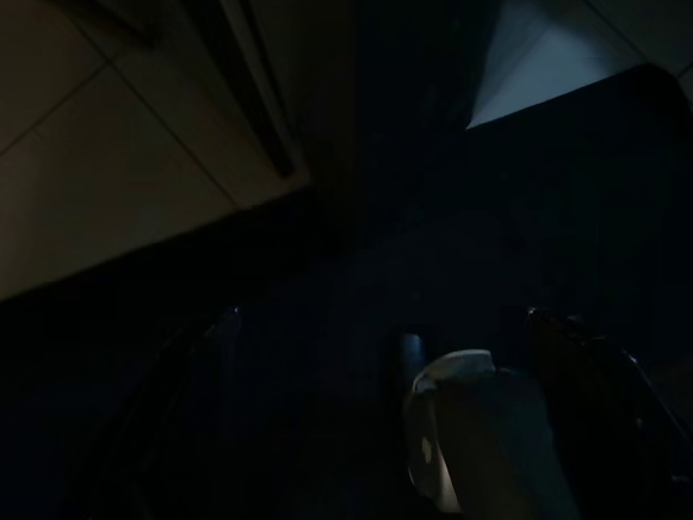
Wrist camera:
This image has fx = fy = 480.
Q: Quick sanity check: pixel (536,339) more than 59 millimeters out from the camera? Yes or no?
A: Yes.
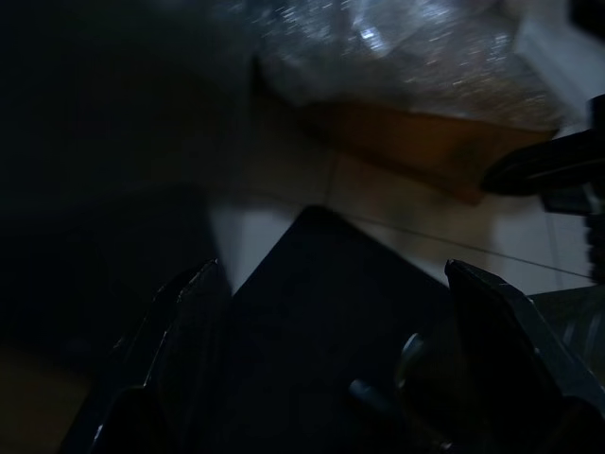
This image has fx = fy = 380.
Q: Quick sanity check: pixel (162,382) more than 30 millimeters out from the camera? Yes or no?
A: Yes.
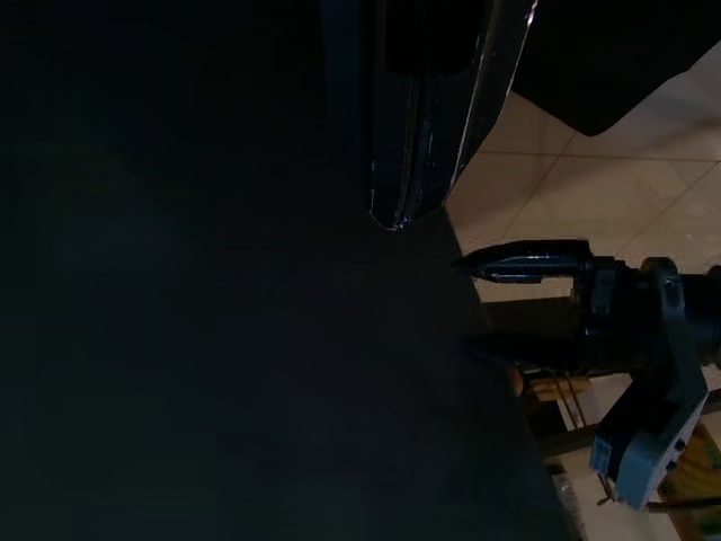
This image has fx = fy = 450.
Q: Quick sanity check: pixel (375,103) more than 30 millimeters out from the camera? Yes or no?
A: Yes.
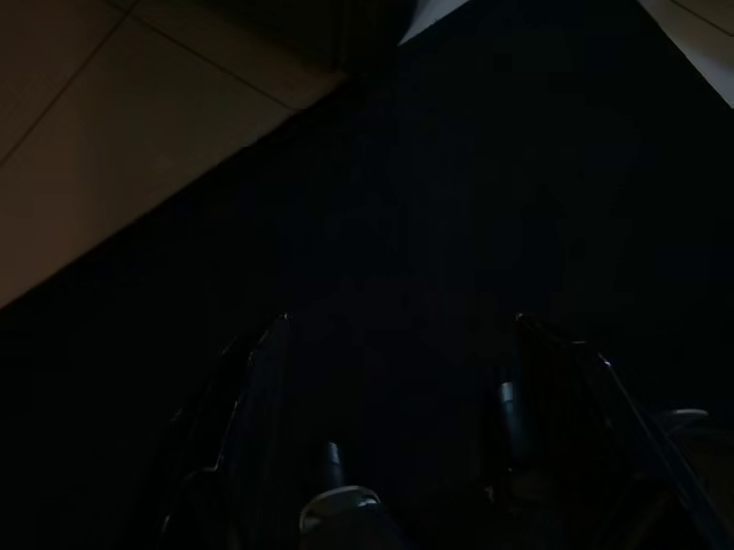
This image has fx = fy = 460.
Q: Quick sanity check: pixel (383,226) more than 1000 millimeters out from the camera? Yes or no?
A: No.
